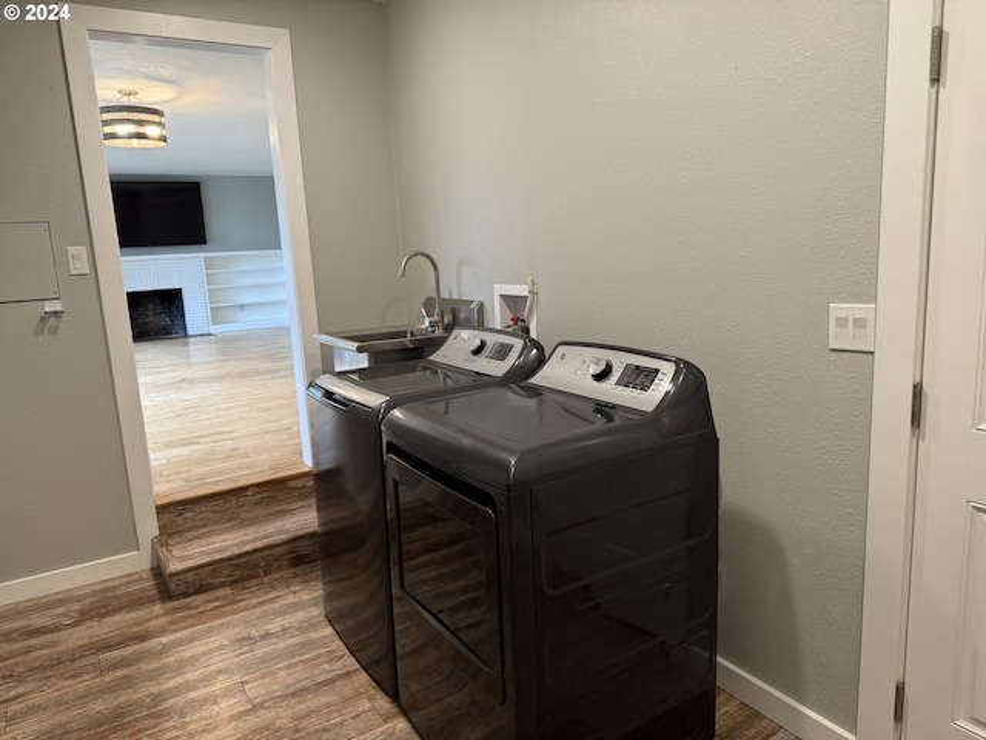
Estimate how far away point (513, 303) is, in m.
2.75
